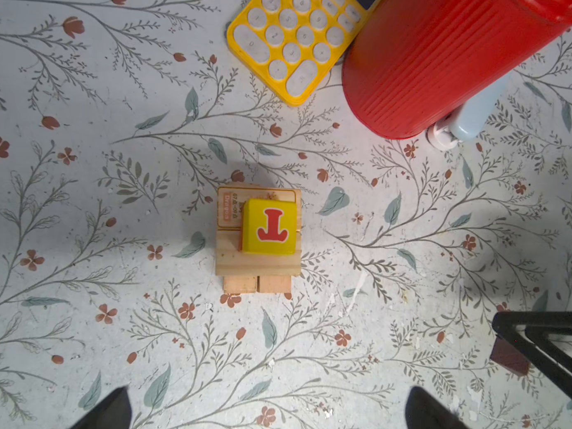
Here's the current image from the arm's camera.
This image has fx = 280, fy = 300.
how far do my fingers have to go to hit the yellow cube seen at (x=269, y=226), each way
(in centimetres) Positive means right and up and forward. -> +0.3, +2.5, +8.6
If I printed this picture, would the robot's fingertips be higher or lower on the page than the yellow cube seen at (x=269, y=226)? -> lower
